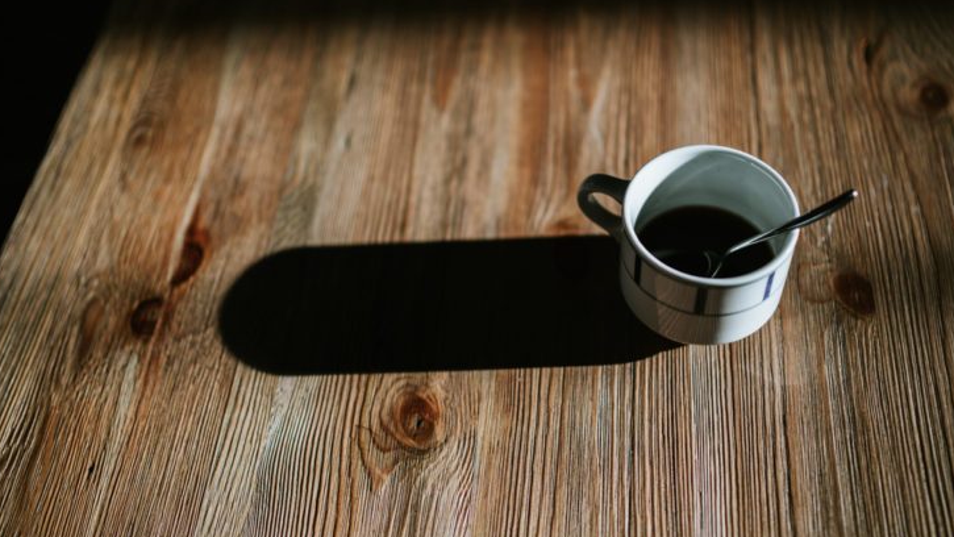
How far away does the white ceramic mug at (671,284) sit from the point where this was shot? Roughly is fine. ~42 centimetres
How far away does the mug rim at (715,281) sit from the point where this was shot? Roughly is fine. ~41 centimetres
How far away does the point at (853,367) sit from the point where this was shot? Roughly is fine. ~48 centimetres
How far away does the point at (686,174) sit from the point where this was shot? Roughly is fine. ~47 centimetres
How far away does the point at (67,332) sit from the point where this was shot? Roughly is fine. ~52 centimetres
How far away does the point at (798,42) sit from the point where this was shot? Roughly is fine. ~60 centimetres
